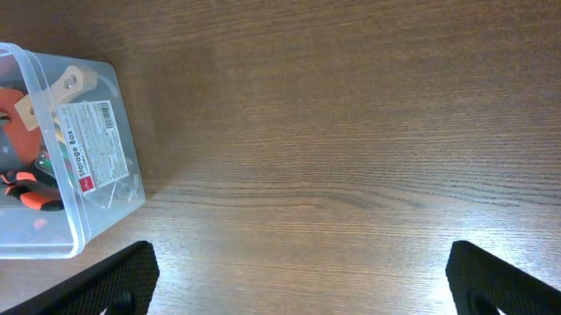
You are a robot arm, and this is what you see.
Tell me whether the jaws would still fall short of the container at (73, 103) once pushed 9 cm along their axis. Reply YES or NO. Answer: YES
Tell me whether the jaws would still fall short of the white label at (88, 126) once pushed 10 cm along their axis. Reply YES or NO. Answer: YES
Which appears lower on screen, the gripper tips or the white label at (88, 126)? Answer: In the photo, the gripper tips appear lower than the white label at (88, 126).
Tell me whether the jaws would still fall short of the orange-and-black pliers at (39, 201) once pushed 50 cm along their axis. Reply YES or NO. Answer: NO
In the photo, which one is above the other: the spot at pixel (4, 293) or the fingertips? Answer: In the photo, the fingertips are above the spot at pixel (4, 293).
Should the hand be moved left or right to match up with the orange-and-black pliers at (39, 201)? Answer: From what I can see, left.
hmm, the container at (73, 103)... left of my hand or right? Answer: Confirmed: left.
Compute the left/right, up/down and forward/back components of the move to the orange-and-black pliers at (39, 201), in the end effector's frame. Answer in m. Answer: It's 0.322 m to the left, 0.148 m down and 0.236 m forward in the gripper's frame.
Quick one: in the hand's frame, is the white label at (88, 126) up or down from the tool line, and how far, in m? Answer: The up/down move of the end effector in its own frame that lines it up with the white label at (88, 126) is 0.029 m down.
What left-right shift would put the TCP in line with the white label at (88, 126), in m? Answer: From here, 0.194 m to the left.
